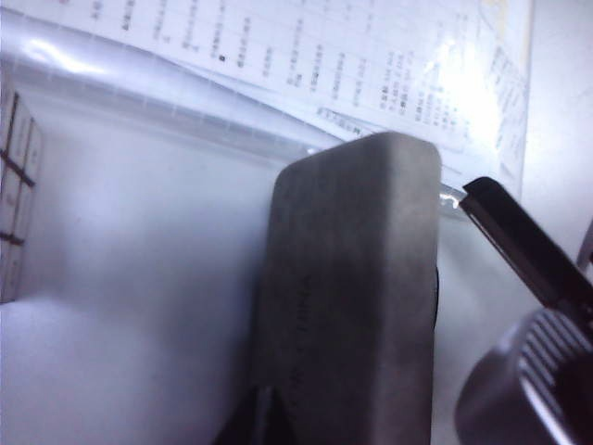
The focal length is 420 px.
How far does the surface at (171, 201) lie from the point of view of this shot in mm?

157 mm from the camera.

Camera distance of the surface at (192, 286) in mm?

It's roughly 158 mm from the lens.

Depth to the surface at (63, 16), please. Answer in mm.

Its depth is about 141 mm.

